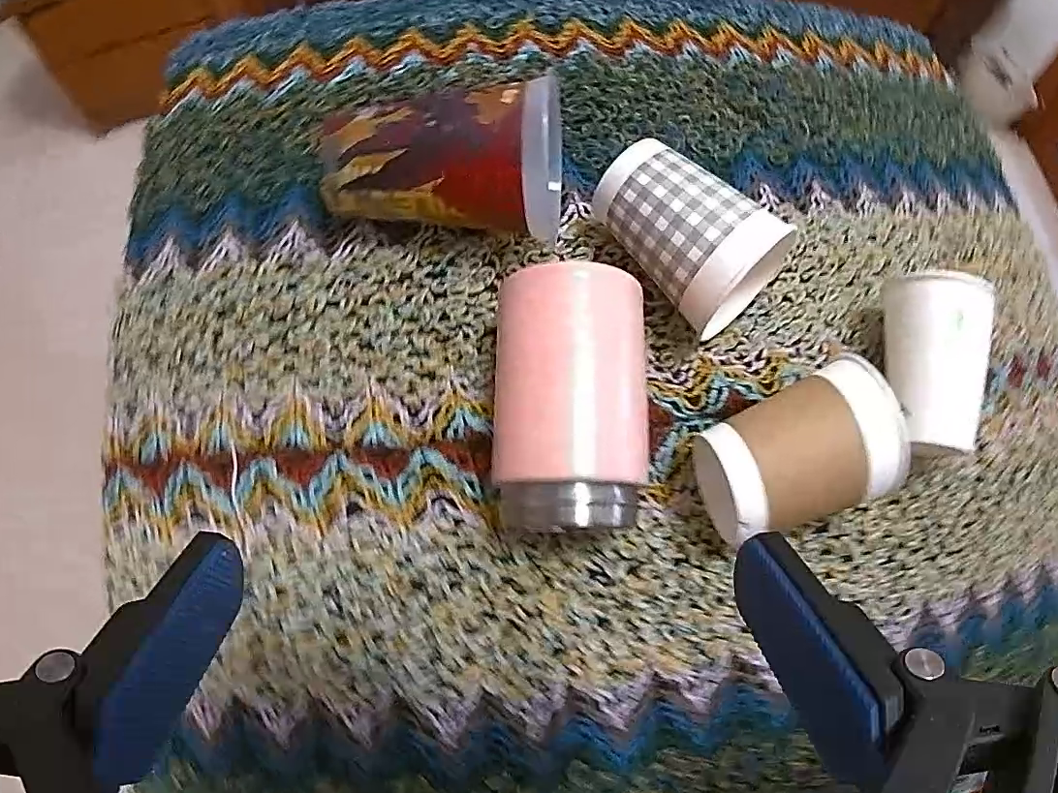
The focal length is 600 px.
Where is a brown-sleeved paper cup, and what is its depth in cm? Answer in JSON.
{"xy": [806, 453], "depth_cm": 21.8}
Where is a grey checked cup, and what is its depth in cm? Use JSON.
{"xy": [690, 230], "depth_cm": 24.8}
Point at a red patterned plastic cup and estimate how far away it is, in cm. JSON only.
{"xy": [443, 158], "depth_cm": 25.8}
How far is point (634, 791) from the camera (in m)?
0.226
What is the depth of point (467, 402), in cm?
28.5
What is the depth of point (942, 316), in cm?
23.2
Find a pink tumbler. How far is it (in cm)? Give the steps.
Pixel: (571, 390)
Opposite edges: (570, 260), (570, 530)
Span in the image = 530 - 260 = 270 px
Physical span ~ 10.7 cm
Depth = focal length * physical span / span in the image = 600 * 10.7 / 270 = 23.8 cm
